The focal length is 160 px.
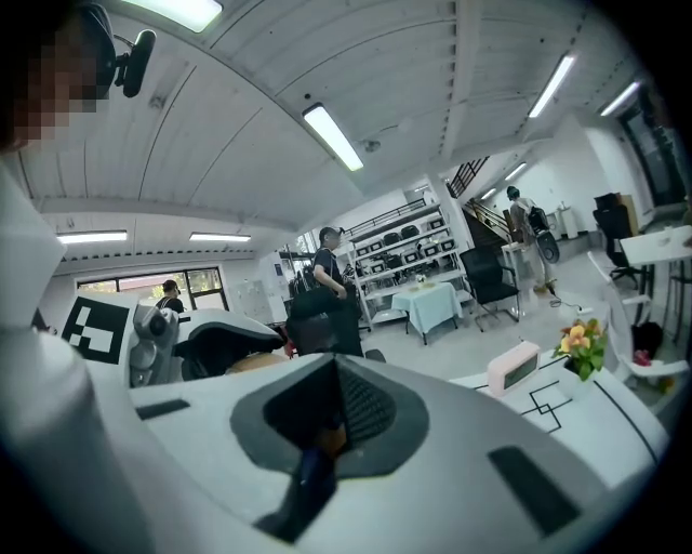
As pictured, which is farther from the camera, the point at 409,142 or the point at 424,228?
the point at 424,228

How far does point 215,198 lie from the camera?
1951mm

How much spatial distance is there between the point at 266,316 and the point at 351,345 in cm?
395.3

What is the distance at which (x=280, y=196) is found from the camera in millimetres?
2565

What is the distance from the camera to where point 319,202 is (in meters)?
3.233

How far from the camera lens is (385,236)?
9.494 feet

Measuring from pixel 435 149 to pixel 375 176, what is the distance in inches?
49.58

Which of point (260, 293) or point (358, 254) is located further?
point (260, 293)

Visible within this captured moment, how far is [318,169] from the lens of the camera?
86.99 inches

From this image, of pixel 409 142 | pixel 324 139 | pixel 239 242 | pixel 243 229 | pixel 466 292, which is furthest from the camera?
pixel 239 242

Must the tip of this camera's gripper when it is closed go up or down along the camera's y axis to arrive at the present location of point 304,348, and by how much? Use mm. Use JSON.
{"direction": "down", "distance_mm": 448}

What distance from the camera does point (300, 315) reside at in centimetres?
108.1

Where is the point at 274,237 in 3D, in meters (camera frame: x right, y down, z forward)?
(-1.732, -1.066, 4.250)

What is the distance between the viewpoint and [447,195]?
8.448 ft

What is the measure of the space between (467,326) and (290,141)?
10.438 ft

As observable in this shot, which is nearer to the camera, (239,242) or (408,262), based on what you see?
(408,262)

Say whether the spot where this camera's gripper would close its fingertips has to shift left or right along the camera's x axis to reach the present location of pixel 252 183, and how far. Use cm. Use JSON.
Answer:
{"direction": "left", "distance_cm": 120.4}

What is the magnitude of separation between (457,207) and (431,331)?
158.73 inches

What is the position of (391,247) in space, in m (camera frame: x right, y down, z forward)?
(0.973, -0.522, 2.812)

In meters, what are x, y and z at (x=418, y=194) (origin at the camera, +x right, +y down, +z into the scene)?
(3.977, -4.014, 7.002)

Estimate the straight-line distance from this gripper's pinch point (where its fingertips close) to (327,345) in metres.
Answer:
1.000

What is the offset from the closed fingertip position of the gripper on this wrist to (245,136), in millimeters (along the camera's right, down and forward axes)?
(-942, -1505, 1149)

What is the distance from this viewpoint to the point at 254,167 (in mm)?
1728

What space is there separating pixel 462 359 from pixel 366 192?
333.3 centimetres

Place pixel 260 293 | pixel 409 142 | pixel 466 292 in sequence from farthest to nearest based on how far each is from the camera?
1. pixel 260 293
2. pixel 466 292
3. pixel 409 142

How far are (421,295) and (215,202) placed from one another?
10.399 feet

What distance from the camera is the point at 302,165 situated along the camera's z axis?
2013 millimetres
